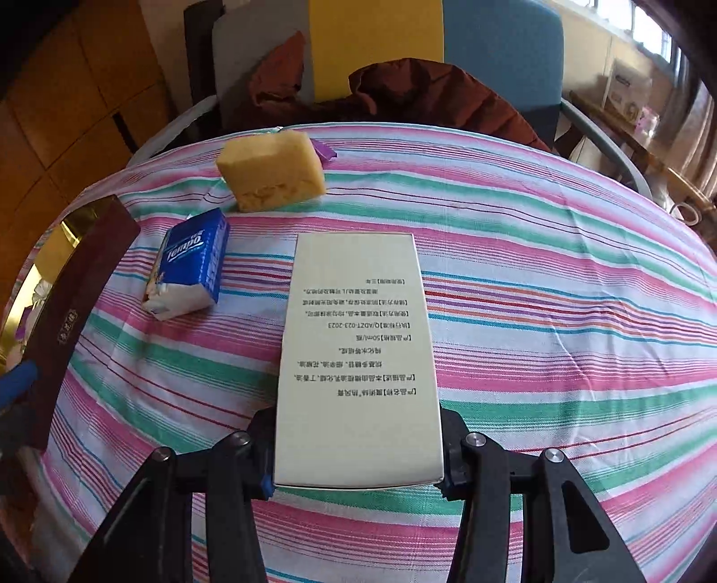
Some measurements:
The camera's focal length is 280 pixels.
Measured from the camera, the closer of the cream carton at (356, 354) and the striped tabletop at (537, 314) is the cream carton.
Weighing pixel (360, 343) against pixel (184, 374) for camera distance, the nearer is pixel (360, 343).
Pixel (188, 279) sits one hundred thirty-seven millimetres from the camera.
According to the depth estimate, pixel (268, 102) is four hundred sixty millimetres from the camera.
